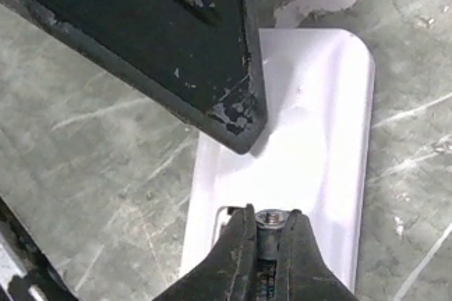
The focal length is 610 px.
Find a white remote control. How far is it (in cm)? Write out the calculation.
Pixel: (309, 134)
Endpoints: (197, 146), (365, 162)
Span in pixels = √((365 − 197)² + (162 − 146)²) = 169 px
Real span ≈ 4.9 cm
Distance from the camera = focal length × real span ÷ span in pixels = 610 × 4.9 ÷ 169 = 17.7 cm
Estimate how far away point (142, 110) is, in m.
0.203
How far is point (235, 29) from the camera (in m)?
0.149
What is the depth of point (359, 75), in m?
0.169
